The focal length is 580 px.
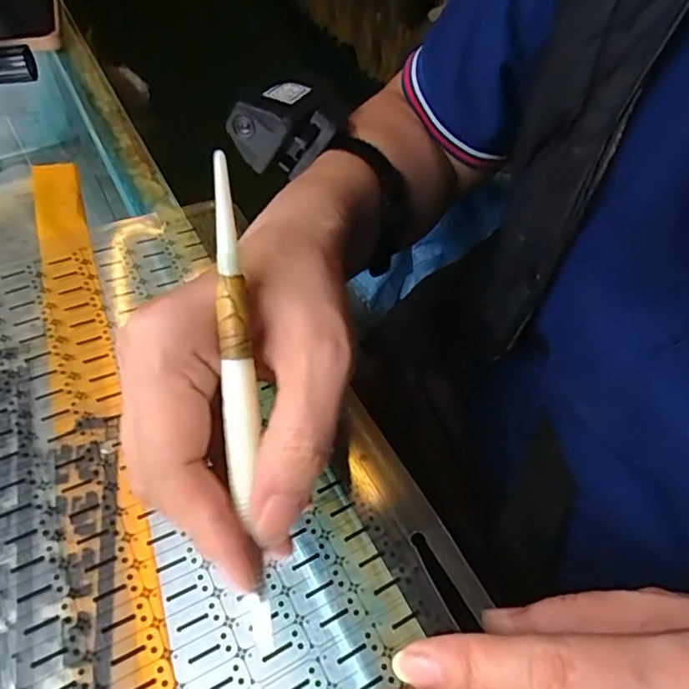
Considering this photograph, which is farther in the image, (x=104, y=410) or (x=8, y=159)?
(x=8, y=159)

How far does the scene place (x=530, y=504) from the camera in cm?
33.3

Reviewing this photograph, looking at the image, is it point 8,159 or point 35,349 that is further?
point 8,159

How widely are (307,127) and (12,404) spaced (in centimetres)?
17.7

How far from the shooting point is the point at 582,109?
23.6 cm

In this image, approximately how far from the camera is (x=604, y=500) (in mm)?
317

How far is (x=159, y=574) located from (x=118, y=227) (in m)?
0.170

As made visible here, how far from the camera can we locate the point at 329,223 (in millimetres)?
223

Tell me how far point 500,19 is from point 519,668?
274 millimetres

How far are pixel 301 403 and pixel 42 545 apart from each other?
0.330ft

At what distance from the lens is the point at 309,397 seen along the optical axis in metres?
0.173

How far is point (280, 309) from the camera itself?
7.23 inches

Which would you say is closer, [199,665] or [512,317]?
[199,665]

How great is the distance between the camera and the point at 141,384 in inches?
6.81

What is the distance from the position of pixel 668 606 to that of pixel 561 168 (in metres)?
0.175

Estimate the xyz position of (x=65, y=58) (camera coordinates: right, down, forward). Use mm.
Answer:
(-186, -190, 384)

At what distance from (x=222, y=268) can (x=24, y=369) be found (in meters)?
0.114

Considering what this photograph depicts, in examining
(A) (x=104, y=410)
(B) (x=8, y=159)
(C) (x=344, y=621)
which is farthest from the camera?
(B) (x=8, y=159)

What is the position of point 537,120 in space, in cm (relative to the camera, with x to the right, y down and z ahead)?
(8.9, -10.3, 26.4)

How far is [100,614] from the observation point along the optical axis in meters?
0.180

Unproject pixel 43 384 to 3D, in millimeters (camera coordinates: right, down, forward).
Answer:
(-118, 15, 225)

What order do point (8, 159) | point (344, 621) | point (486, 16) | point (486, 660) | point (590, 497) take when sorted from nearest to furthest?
point (486, 660) → point (344, 621) → point (486, 16) → point (590, 497) → point (8, 159)

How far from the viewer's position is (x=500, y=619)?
0.212 metres
